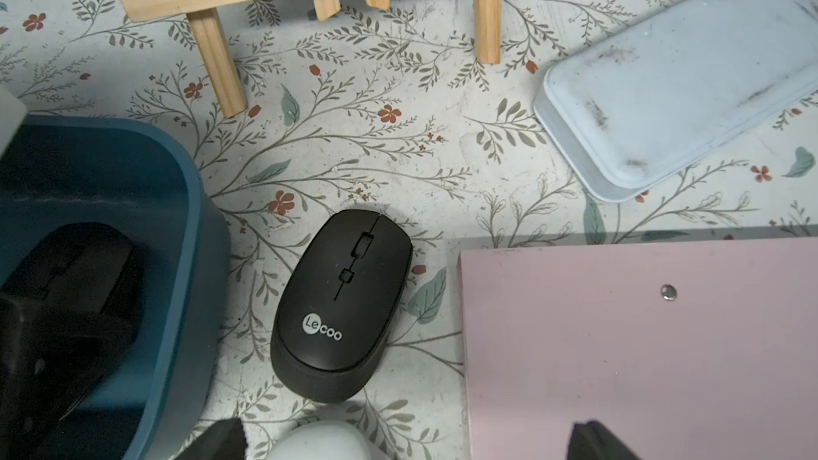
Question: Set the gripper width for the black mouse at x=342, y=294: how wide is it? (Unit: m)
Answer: approx. 0.056 meters

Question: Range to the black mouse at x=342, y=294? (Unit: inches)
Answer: approx. 7.8 inches

